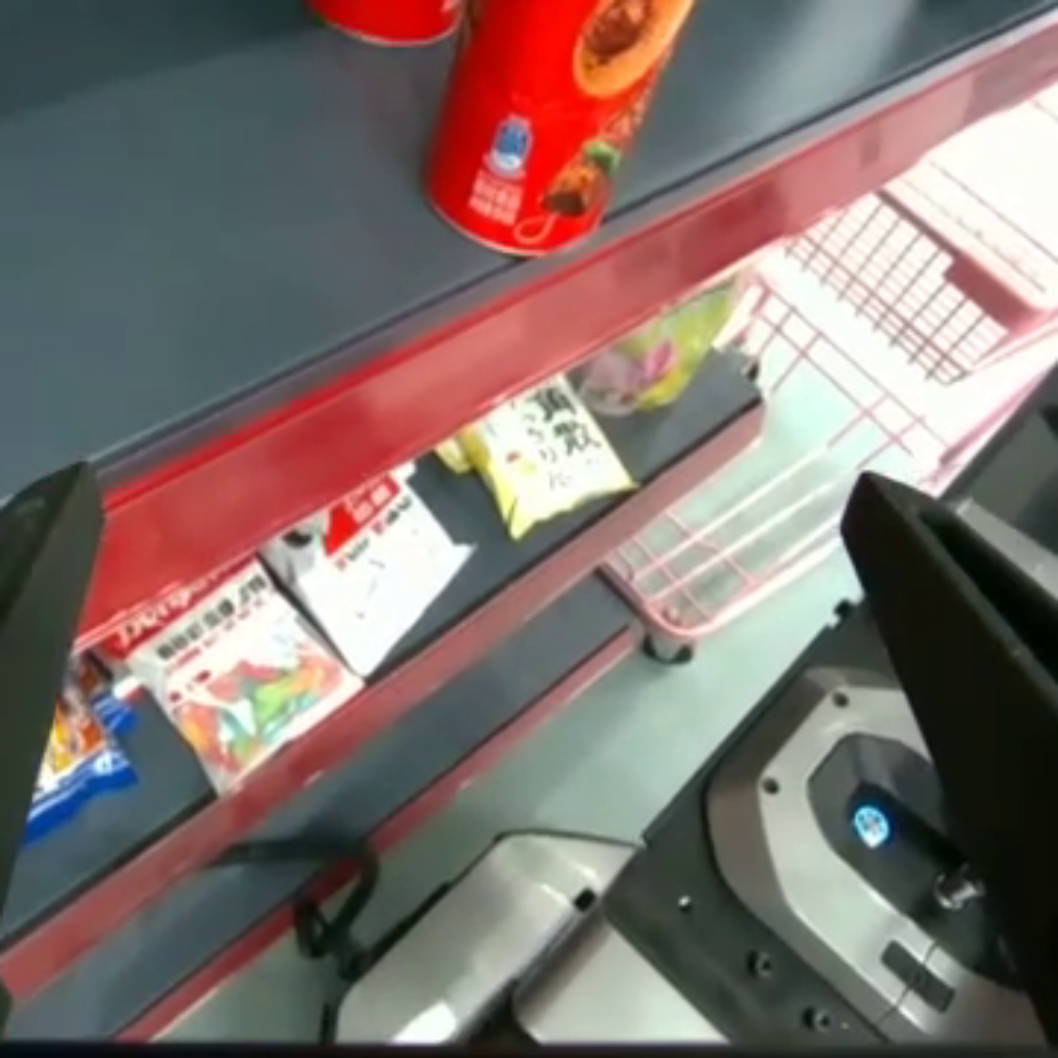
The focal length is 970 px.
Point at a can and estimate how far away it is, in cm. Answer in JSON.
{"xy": [562, 60], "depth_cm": 27.5}
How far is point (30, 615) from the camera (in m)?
0.103
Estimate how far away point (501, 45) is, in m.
0.281
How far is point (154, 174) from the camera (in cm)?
31.8
